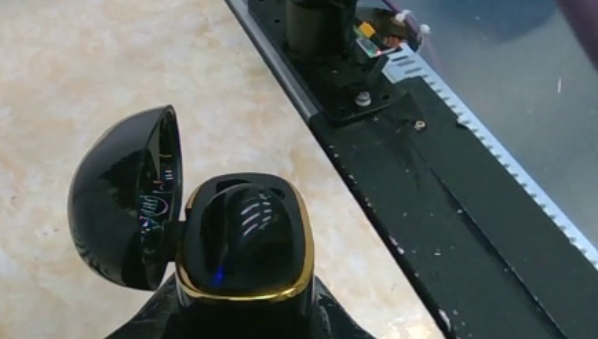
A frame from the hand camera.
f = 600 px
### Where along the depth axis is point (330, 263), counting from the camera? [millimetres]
426 mm

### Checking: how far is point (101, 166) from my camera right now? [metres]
0.10 m

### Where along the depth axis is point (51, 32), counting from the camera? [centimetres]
60 cm

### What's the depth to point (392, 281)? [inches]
16 in

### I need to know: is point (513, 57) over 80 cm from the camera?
nope

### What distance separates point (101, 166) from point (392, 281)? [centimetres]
34 cm

